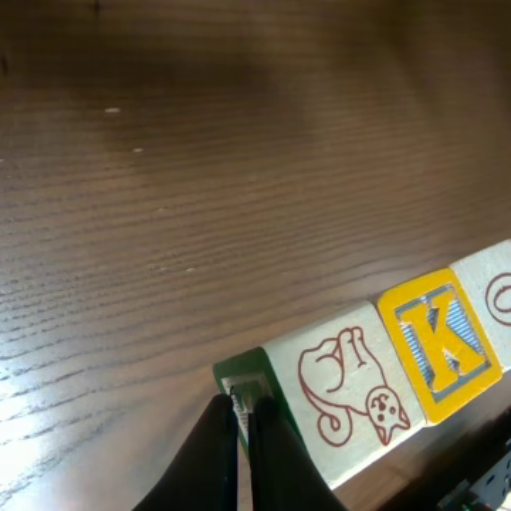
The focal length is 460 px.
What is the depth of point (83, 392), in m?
0.190
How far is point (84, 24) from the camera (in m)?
0.158
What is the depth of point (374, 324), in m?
0.098
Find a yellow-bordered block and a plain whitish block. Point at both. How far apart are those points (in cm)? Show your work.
Yellow-bordered block: at (442, 342), depth ≈ 10.3 cm
Plain whitish block: at (494, 278), depth ≈ 11.3 cm
Offset across the image ≈ 2.2 cm
Depth offset = 11.3 − 10.3 = 1.0 cm
Total distance = √(offset across the image² + depth offset²) = √(2.2² + 1.0²) = 2.4 cm
